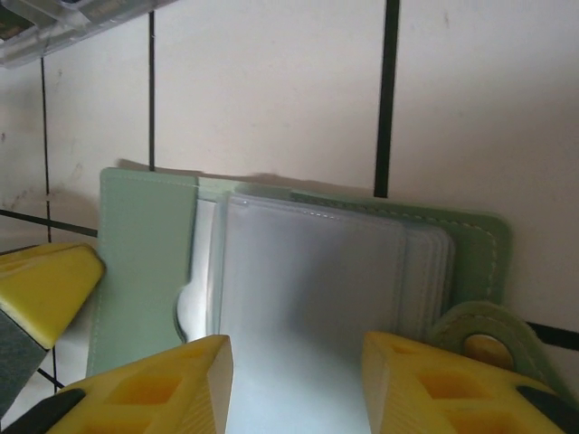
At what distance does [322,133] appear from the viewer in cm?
10.4

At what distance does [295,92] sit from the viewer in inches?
4.26

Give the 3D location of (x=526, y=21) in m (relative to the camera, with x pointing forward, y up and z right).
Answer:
(0.075, 0.042, 0.050)

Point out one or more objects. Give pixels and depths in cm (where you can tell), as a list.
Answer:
- clear sleeves (308, 272)
- card holder (146, 245): 14.8 cm

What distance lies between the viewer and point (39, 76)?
7.93 inches

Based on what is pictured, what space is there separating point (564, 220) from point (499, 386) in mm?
38

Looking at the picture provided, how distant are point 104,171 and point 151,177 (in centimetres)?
3.1

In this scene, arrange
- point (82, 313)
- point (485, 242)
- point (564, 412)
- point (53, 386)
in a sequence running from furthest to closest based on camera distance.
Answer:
point (53, 386), point (82, 313), point (485, 242), point (564, 412)

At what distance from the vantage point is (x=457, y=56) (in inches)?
3.26

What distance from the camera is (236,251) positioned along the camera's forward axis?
0.120 meters

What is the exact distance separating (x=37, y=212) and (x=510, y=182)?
24.6cm

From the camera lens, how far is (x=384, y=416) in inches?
2.93

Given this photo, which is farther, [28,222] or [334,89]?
[28,222]

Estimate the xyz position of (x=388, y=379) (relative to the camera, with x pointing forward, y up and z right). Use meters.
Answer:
(0.071, -0.032, 0.020)

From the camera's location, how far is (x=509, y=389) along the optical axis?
0.062 metres

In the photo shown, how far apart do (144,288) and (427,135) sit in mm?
124

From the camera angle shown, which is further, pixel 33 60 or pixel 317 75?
pixel 33 60

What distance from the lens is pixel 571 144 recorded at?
7.2cm
